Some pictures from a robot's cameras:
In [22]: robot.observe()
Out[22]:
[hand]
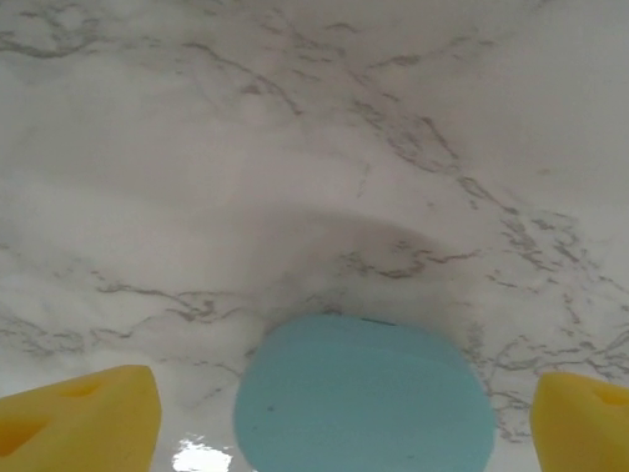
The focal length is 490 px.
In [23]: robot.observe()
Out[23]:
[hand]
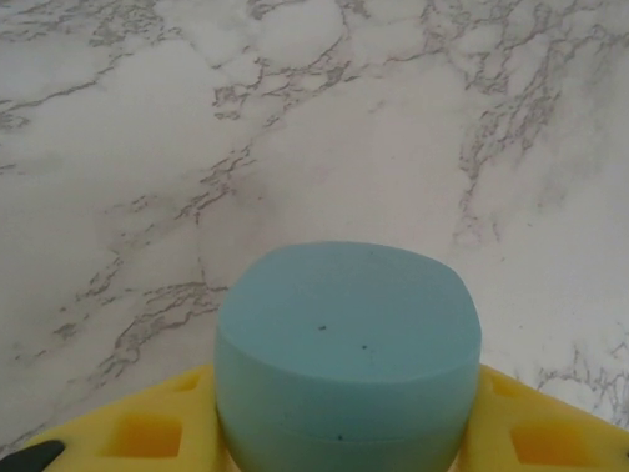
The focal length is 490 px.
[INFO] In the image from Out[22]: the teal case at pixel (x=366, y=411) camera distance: 11 centimetres
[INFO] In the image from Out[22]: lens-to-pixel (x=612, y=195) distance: 12 centimetres
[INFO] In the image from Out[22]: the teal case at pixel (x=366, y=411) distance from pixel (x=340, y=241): 4 centimetres
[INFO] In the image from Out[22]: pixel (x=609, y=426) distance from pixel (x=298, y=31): 10 centimetres
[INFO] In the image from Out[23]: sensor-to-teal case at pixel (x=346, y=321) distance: 7 centimetres
